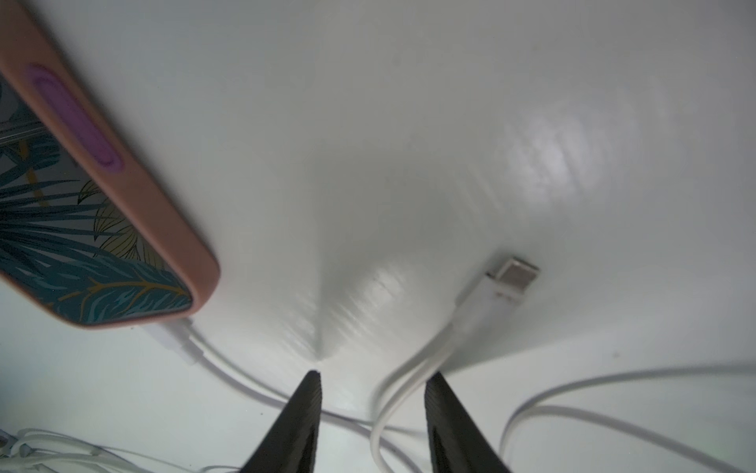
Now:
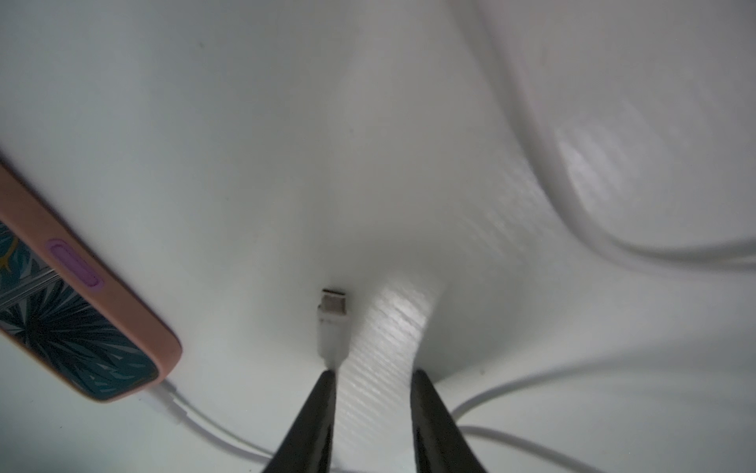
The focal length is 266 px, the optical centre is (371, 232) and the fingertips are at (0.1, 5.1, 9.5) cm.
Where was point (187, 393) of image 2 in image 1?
[205, 329]
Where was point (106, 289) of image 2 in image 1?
[126, 175]
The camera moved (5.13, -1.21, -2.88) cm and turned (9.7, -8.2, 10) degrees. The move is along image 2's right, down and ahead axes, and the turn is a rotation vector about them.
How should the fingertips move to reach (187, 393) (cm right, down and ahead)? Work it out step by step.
Same point in image 1: (205, 329)
Lens distortion: small
Without the rotation = (205, 329) rotated by (-9.7, 8.2, -10) degrees = (265, 400)
Disparity in x = 265 - 187 = 78 px
Pixels from centre = 265 - 371 = -106 px
Depth = (focal length * move right - pixels from centre * move ahead) / disparity = (266 * 5.13 - (-106) * (-2.88)) / 78 = (1364.58 - 305.28) / 78 = 1059.3 / 78 = 13.6 cm
Right of the camera ~ -9.4 cm
Down from the camera ~ 7.7 cm
From the fingertips = (right, down, depth) - fingertips = (-9.4, 7.7, 13.6) - (0.1, 5.1, 9.5) = (-9.5, 2.6, 4.1) cm
Between the fingers? no
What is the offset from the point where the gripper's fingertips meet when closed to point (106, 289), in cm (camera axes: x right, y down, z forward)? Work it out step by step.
Same point in image 1: (126, 175)
Lens distortion: small
Without the rotation = (126, 175) rotated by (-9.7, 8.2, -10) degrees = (188, 259)
Disparity in x = 188 - 106 = 82 px
Pixels from centre = 188 - 371 = -183 px
Depth = (focal length * move right - pixels from centre * move ahead) / disparity = (266 * 5.13 - (-183) * (-2.88)) / 82 = (1364.58 - 527.04) / 82 = 837.54 / 82 = 10.2 cm
Right of the camera ~ -10.2 cm
Down from the camera ~ 2.0 cm
From the fingertips = (right, down, depth) - fingertips = (-10.2, 2.0, 10.2) - (0.1, 5.1, 9.5) = (-10.3, -3.1, 0.7) cm
Between the fingers? no
